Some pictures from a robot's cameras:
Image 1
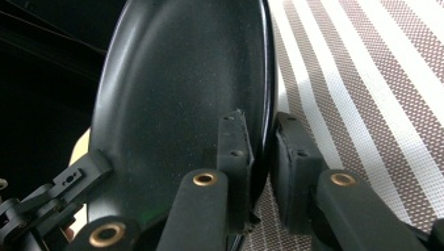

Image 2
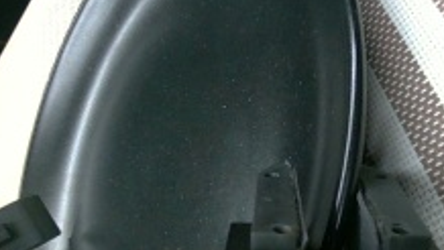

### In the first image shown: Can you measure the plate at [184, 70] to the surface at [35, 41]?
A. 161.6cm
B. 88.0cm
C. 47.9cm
A.

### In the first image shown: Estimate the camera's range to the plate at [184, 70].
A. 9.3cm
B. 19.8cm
B.

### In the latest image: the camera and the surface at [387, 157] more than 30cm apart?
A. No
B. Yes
A.

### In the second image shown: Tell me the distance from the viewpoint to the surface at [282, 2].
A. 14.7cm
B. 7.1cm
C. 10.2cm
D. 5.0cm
A.

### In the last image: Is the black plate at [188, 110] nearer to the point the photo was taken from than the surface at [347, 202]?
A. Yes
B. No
B.

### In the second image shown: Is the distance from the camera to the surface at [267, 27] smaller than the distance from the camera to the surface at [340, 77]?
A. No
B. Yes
A.

